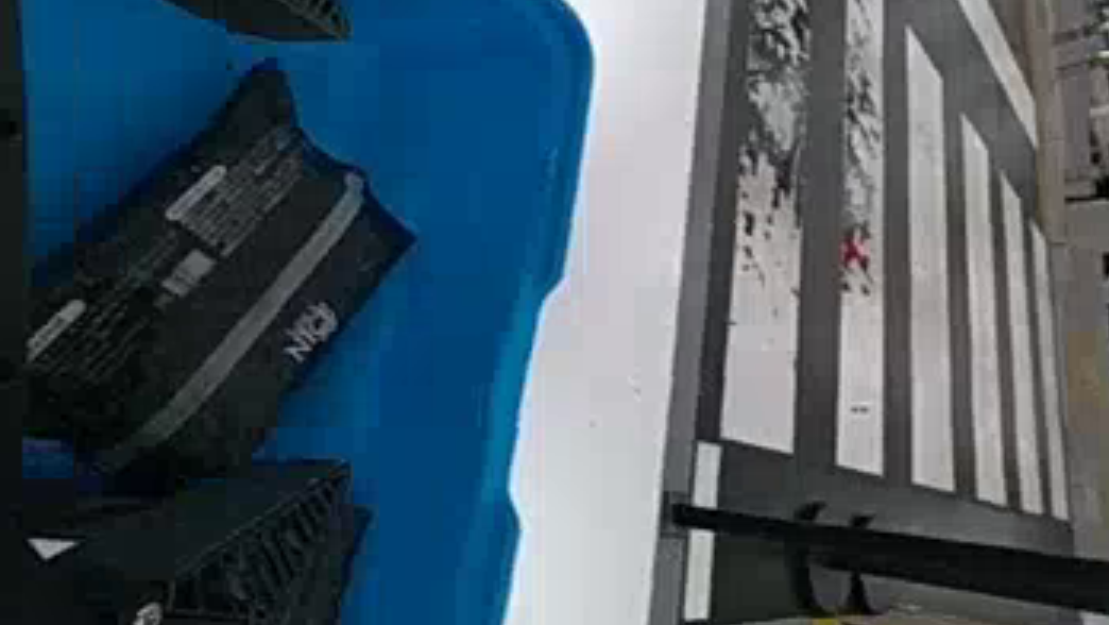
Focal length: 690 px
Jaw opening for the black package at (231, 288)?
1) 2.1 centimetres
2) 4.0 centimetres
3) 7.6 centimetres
3

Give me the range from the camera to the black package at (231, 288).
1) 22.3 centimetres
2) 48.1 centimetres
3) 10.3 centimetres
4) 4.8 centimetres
1

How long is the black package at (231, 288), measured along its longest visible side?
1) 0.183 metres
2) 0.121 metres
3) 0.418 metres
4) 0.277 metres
2

